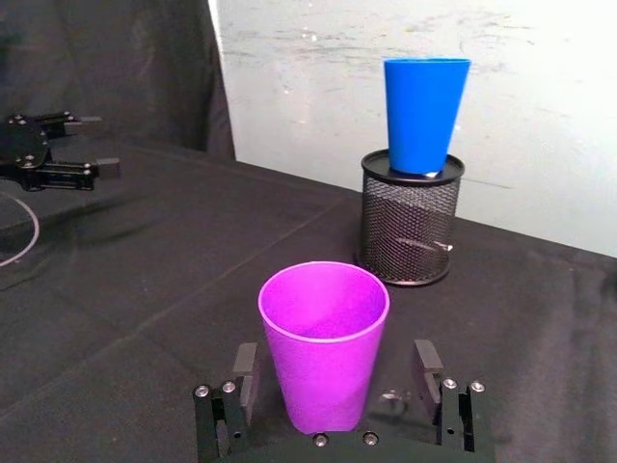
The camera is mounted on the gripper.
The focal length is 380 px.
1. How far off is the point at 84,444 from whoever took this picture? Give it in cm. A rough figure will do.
21 centimetres
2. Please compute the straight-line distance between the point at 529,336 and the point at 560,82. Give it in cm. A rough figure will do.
46 centimetres
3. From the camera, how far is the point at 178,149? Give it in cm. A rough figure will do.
73 centimetres
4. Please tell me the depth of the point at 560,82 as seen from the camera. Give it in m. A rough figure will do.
0.56 metres
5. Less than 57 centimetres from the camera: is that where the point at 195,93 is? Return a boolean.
false
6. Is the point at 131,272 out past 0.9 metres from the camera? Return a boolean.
false
